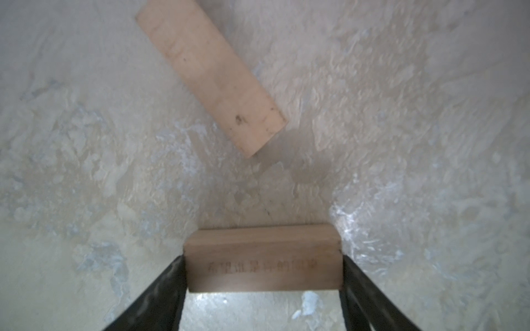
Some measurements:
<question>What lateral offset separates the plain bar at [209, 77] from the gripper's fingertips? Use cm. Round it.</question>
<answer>2 cm left</answer>
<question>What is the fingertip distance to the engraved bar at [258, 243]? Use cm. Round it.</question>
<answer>2 cm</answer>
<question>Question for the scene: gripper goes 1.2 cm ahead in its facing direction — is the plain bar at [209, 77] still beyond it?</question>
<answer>Yes</answer>
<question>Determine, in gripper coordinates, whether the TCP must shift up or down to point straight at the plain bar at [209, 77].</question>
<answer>Up</answer>
